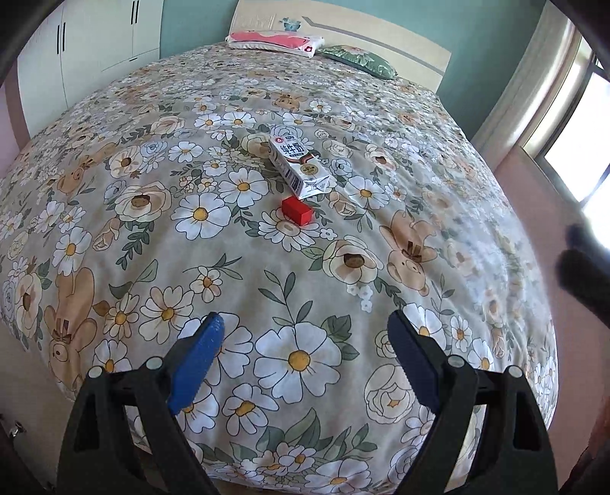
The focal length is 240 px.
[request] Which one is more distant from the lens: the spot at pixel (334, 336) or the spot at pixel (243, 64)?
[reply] spot at pixel (243, 64)
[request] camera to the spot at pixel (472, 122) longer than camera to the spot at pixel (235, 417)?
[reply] yes
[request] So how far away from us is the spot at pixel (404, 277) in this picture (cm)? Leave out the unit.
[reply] 29.4
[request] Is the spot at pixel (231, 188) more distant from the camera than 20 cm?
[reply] yes
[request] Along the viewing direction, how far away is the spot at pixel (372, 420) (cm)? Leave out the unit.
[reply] 18.1
